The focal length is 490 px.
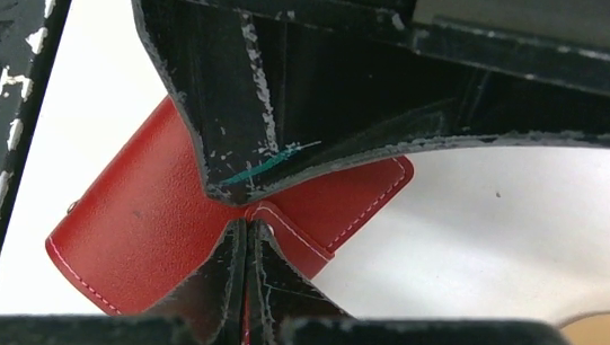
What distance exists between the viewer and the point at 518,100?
0.267 feet

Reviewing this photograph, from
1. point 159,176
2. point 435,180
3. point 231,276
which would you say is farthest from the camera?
point 435,180

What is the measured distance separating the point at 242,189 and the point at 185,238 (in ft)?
0.109

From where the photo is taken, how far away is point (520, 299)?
0.691ft

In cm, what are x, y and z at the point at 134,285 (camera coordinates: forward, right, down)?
(15.4, -5.6, 3.7)

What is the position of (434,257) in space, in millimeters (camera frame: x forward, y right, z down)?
(200, 51, 34)

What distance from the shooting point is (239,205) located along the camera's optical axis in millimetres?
141

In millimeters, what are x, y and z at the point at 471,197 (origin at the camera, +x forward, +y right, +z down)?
(197, 64, 10)

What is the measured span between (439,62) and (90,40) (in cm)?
12.3

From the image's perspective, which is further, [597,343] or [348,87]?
[597,343]

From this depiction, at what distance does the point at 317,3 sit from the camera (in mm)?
71

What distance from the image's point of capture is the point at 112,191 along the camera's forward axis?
0.503 feet

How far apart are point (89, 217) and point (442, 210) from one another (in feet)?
0.428

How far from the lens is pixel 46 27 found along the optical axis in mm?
156

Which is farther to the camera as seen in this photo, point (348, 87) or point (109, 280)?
point (109, 280)

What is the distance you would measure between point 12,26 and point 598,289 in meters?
0.248

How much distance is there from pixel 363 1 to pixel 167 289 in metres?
0.119

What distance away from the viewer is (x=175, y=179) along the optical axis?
0.501 feet

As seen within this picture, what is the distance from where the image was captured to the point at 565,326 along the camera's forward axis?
0.217 meters

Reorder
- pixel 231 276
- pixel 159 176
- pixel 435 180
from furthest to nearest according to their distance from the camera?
pixel 435 180
pixel 159 176
pixel 231 276

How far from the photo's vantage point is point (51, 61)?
15.8 centimetres

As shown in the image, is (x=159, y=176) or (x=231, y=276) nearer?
(x=231, y=276)
